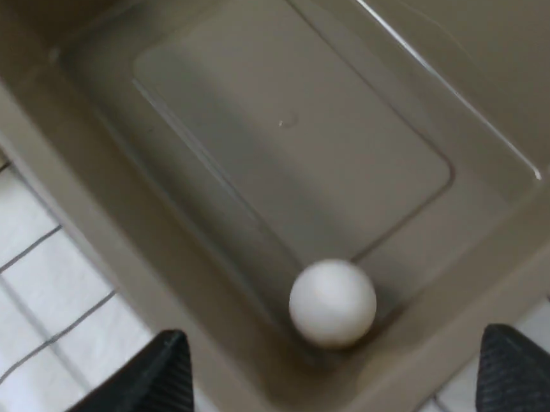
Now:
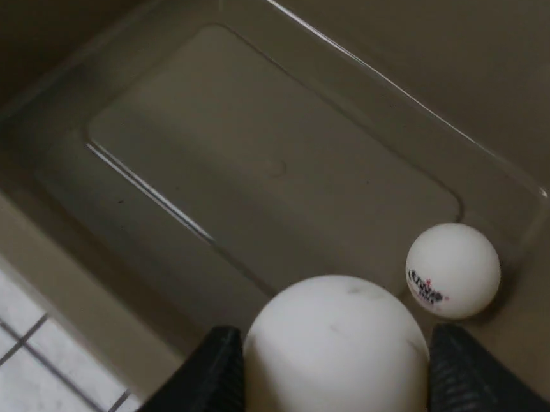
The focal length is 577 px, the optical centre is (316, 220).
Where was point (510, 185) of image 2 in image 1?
[513, 160]
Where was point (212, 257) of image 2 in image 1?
[218, 184]
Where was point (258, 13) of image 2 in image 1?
out of view
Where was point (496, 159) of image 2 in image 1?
[506, 134]
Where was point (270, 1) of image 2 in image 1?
out of view
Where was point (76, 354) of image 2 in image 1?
hidden
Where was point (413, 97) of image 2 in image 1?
[439, 63]
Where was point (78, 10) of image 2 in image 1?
out of view
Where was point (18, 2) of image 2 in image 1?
out of view
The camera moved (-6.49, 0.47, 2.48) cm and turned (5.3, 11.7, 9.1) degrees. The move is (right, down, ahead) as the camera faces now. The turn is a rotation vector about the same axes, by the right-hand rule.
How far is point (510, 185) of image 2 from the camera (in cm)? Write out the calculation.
Match in image 1: (513, 160)
Lens distortion: small
With the camera's turn undone = (513, 160) rotated by (-5.3, -11.7, -9.1) degrees = (381, 195)
Shift in x = 381 − 510 = -129 px
Pixels from centre = 381 − 316 = 65 px
Depth = (focal length × move right − pixels from centre × move ahead) ÷ shift = (577 × (-6.49) − 65 × 2.48) ÷ (-129) = (-3744.73 − 161.2) ÷ (-129) = -3905.93 ÷ (-129) = 30.3 cm
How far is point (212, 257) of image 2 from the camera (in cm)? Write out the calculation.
Match in image 1: (218, 184)
Lens distortion: small
With the camera's turn undone = (218, 184) rotated by (-5.3, -11.7, -9.1) degrees = (91, 263)
Shift in x = 91 − 212 = -121 px
Pixels from centre = 91 − 316 = -225 px
Depth = (focal length × move right − pixels from centre × move ahead) ÷ shift = (577 × (-6.49) − (-225) × 2.48) ÷ (-121) = (-3744.73 − (-558)) ÷ (-121) = -3186.73 ÷ (-121) = 26.3 cm
